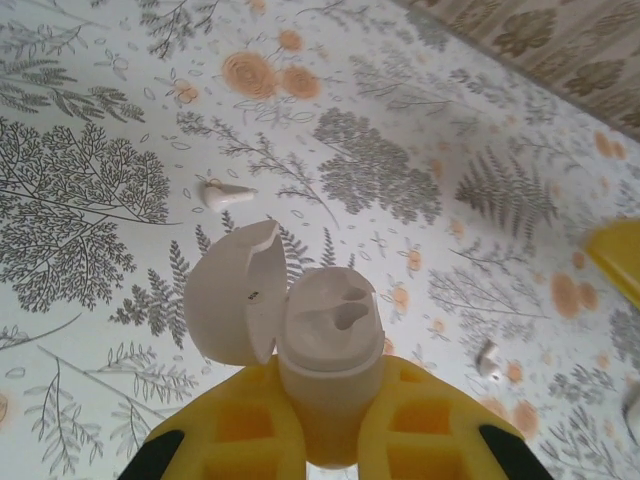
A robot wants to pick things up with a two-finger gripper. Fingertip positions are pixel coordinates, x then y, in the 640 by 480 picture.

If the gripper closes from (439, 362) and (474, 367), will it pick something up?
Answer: No

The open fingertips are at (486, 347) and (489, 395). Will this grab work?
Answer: No

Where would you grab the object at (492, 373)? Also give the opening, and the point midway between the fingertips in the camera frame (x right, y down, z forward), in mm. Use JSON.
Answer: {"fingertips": [[471, 367], [504, 371]], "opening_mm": 39, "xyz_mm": [134, 104, 314]}

